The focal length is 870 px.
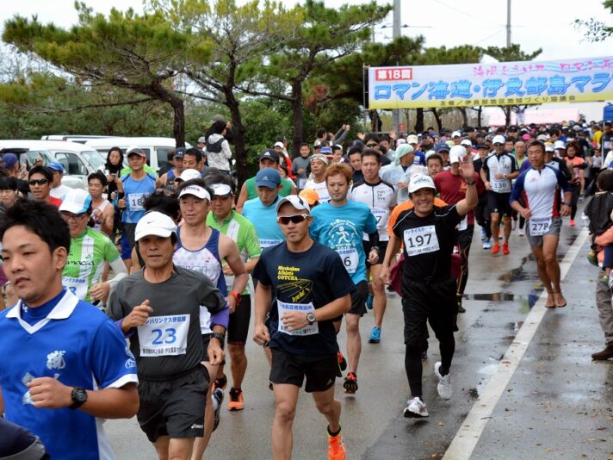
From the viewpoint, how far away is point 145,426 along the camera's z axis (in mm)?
4922

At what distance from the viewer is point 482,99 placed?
2662 centimetres

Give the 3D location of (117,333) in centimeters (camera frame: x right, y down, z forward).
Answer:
(-70, 39, 323)

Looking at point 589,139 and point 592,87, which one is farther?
point 589,139

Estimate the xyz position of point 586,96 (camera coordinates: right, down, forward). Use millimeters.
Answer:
(8228, -3931, 25533)

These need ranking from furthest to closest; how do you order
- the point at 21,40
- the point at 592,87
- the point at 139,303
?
1. the point at 592,87
2. the point at 21,40
3. the point at 139,303

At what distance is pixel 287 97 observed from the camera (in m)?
25.8

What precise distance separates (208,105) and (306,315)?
1465 inches

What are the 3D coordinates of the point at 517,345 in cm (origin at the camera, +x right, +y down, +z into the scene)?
(212, 117, 875)

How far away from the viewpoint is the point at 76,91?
75.0ft

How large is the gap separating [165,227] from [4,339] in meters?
1.78

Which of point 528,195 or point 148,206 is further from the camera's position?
point 528,195

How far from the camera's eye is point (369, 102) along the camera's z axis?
27.1 m

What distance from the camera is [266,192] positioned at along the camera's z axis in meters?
7.72

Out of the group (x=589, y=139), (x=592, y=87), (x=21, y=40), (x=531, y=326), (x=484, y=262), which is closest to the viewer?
(x=531, y=326)

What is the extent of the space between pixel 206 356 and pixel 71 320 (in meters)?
2.07

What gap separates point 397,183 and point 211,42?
9.54m

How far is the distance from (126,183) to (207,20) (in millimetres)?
10580

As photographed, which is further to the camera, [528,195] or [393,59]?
[393,59]

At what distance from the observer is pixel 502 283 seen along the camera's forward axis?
12316 mm

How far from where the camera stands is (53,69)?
63.7ft

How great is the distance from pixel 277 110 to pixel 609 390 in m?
26.9

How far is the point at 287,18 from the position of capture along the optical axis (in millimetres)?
21405
